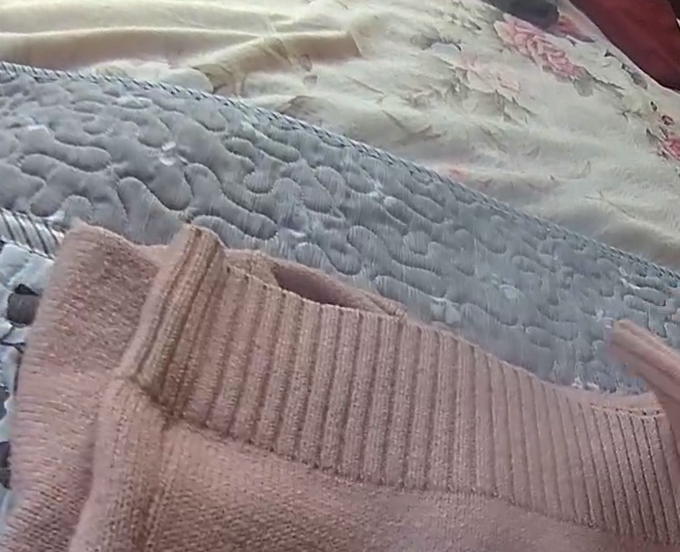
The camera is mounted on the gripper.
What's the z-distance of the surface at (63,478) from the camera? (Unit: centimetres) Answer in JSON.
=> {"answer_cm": 14.5}
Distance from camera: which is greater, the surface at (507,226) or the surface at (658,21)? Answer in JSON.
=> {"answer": "surface at (658,21)"}
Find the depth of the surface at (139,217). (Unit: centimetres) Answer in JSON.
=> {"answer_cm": 26.4}
